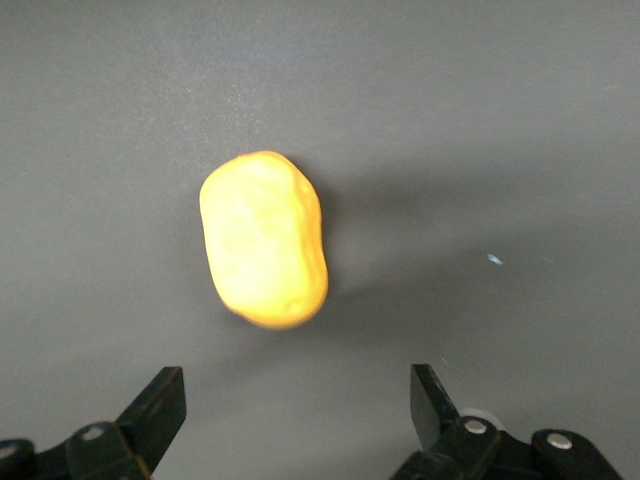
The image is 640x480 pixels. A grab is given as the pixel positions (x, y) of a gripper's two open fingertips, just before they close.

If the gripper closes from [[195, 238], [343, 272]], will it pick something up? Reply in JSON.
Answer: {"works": true}

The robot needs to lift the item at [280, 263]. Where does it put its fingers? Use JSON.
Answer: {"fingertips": [[195, 244], [342, 229]]}

